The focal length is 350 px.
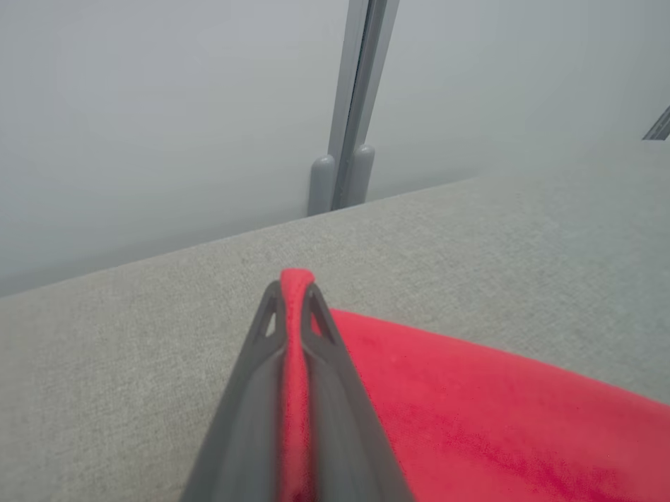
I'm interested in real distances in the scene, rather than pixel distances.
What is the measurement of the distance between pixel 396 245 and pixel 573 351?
0.395ft

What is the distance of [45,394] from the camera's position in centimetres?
14.7

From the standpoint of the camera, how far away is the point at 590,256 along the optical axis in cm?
27.4

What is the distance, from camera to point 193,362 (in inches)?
6.65

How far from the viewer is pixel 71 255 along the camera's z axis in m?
0.43

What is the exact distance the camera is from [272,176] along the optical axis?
0.52 meters

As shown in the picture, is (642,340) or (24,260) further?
(24,260)

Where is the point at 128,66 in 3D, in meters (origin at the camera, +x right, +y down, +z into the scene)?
(-0.208, -0.187, 0.333)

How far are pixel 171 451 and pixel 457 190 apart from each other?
0.958 feet

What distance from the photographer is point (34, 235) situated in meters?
0.39

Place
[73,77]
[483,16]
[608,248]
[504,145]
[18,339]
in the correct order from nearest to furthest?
[18,339]
[608,248]
[73,77]
[483,16]
[504,145]

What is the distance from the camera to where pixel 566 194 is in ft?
1.11

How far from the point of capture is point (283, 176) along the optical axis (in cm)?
53.6

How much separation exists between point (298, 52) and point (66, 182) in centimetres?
31.1

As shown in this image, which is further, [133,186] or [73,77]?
[133,186]

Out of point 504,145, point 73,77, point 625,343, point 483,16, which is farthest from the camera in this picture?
point 504,145

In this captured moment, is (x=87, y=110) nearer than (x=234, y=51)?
Yes

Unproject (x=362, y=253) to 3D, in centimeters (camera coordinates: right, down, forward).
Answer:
(1.8, 0.2, 24.5)

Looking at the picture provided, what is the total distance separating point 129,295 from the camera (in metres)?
0.20

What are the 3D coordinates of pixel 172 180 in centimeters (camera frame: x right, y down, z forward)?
(-21.5, -9.4, 44.4)

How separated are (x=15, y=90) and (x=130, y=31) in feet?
0.40

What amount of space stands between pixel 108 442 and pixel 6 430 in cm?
4.9

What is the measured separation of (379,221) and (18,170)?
38.4 cm
